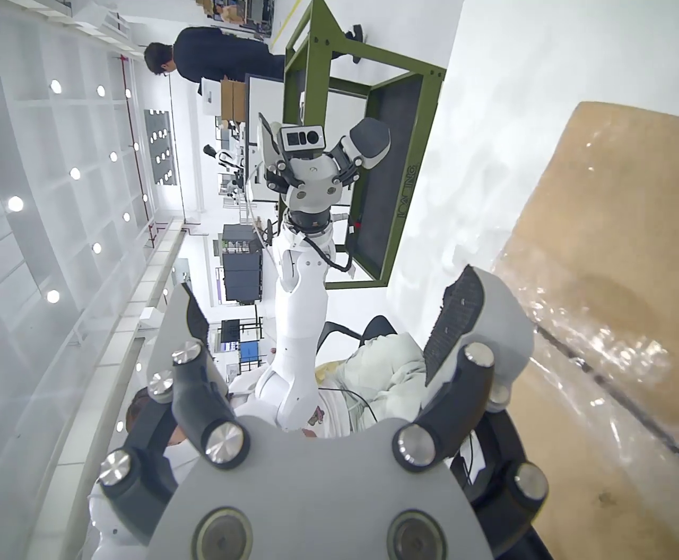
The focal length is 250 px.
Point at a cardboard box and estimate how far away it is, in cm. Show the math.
Position in the image: (234, 107)
Opposite edges: (233, 81), (233, 120)
Apparent size = 120 - 81 = 39 px
Physical size: about 19.9 cm
Distance from the camera = focal length * physical size / apparent size = 250 * 19.9 / 39 = 127.6 cm
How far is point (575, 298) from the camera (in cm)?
12.8
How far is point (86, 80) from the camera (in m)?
4.252
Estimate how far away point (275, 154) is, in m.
0.248
